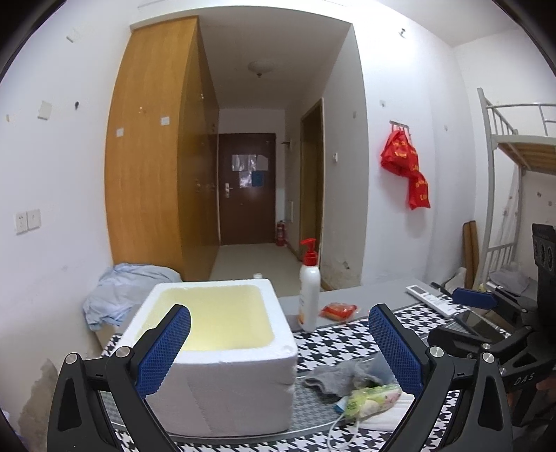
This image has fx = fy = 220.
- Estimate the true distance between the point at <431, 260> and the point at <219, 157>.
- I'd say 355.1 cm.
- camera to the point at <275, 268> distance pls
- About 281.3 cm from the camera.
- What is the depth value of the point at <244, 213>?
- Somewhere near 390.6 cm.
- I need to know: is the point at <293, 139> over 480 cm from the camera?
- no
